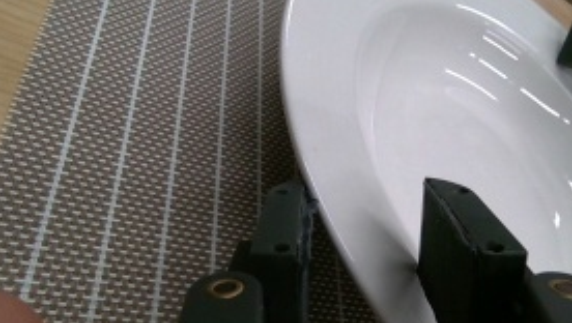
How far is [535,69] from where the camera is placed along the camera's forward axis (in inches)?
7.66

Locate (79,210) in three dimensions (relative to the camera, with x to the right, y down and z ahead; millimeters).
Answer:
(-47, 11, 106)

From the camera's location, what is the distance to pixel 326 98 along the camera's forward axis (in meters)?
0.108

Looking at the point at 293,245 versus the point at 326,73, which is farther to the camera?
the point at 326,73

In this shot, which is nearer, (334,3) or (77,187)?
(77,187)

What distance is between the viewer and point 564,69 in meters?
0.201

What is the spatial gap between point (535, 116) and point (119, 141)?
174 mm

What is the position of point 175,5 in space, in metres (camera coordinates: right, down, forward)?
(-0.036, -0.052, 0.157)

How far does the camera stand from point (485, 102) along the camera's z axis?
0.194 m

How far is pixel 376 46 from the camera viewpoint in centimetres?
15.9

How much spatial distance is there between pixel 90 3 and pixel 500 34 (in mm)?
160

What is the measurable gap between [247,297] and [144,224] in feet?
0.183

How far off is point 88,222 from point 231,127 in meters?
0.051

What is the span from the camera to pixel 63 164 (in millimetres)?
110

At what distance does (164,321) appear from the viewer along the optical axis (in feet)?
0.333

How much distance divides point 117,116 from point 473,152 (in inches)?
5.30

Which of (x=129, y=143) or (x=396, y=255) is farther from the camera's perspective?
(x=129, y=143)

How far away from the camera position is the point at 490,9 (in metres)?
0.193

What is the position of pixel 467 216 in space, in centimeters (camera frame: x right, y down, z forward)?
(3.3, 1.0, 7.9)

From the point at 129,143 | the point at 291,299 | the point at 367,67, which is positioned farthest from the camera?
the point at 367,67

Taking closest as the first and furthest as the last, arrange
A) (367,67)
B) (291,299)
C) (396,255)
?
(291,299) < (396,255) < (367,67)

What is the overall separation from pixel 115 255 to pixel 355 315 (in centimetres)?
6.6

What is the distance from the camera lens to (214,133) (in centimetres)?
13.6
